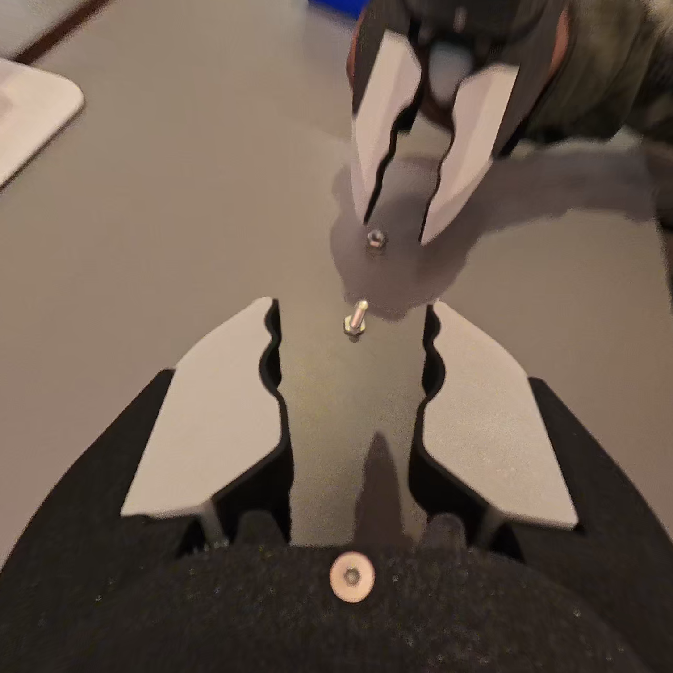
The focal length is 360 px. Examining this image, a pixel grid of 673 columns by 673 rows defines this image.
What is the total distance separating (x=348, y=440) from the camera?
0.708 ft

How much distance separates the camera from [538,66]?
17.0 cm

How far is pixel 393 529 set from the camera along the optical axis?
198mm

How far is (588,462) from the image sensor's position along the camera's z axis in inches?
2.68

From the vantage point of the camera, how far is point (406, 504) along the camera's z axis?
20.4cm

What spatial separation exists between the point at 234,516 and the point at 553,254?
0.32 m

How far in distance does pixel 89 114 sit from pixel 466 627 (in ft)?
1.31

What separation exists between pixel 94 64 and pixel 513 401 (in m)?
0.44

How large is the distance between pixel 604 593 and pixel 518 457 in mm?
23

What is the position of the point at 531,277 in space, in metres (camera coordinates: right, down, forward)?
(0.160, -0.048, 0.283)

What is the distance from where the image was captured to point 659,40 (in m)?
0.23

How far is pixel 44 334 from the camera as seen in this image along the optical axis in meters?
0.22

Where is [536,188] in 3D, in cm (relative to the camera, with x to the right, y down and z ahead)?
(19.1, -14.0, 32.7)

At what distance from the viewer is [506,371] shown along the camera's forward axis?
3.60 inches

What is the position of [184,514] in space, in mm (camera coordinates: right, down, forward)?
(-25, 30, 63)

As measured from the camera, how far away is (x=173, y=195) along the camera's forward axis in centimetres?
27.7

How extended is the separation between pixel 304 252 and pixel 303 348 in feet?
0.25

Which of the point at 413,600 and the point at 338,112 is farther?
the point at 338,112
